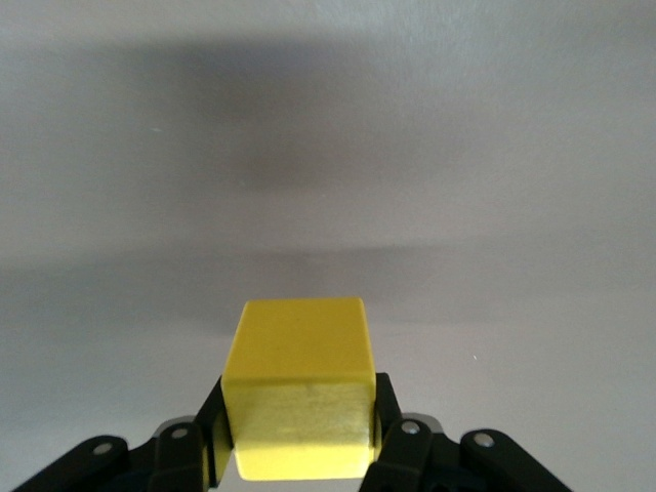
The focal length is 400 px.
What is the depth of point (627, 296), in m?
0.241
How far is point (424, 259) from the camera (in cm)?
22.6
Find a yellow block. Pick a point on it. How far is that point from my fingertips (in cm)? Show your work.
Where the fingertips would meet: pixel (304, 392), depth ~ 16.4 cm
Yellow block: pixel (299, 374), depth ~ 12.5 cm
Ahead = object depth - fingertip depth = 12.5 - 16.4 = -3.9 cm
Right of the fingertips ~ 0.1 cm
Down from the fingertips ~ -2.0 cm
Straight-line distance = sqrt(ahead**2 + right**2 + down**2) = sqrt((-3.9)**2 + 0.1**2 + (-2.0)**2) = 4.4 cm
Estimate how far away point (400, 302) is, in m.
0.238
